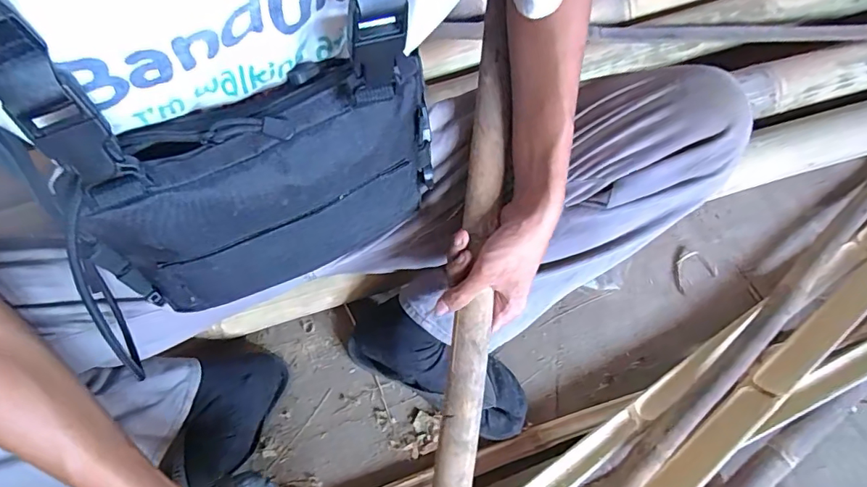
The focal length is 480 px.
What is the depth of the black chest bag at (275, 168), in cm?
34.6
